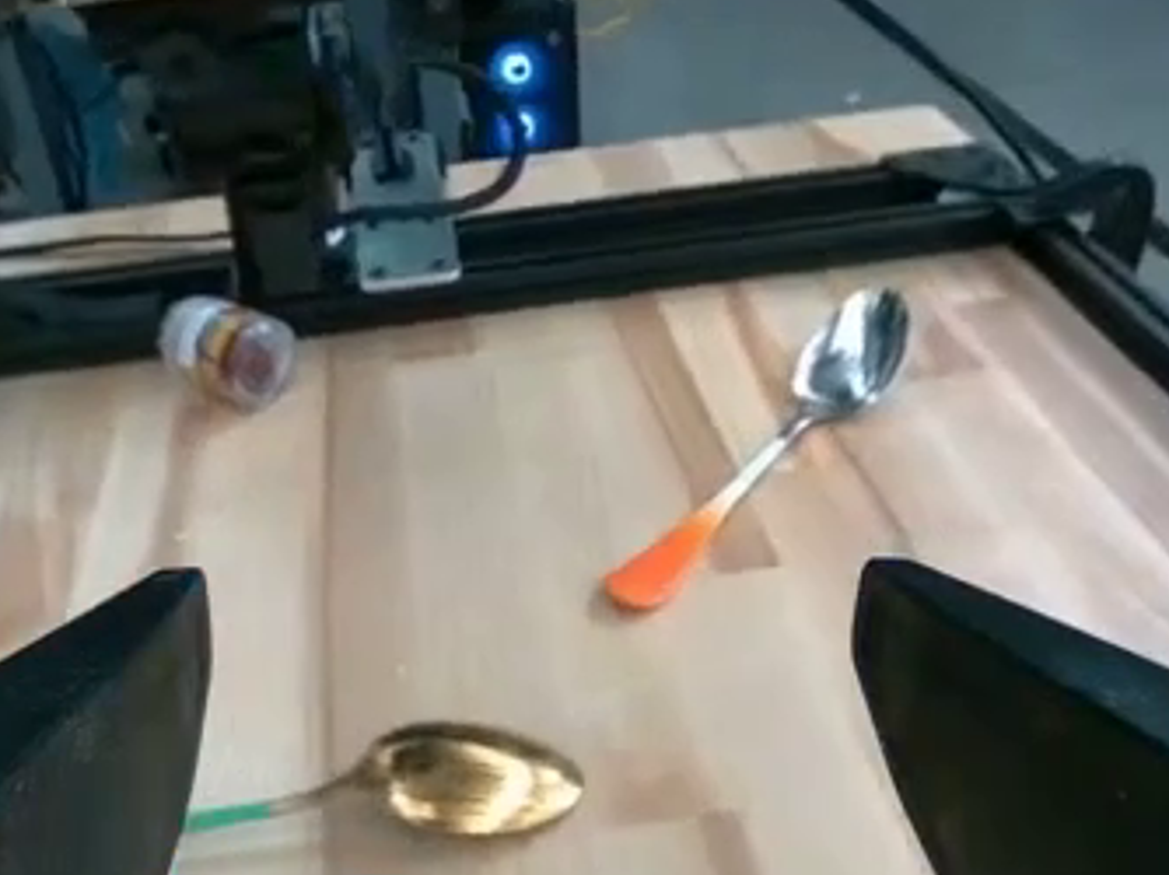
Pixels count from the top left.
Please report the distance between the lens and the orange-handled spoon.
47.2 cm.
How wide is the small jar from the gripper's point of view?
4.1 cm.
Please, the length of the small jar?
6.4 cm.
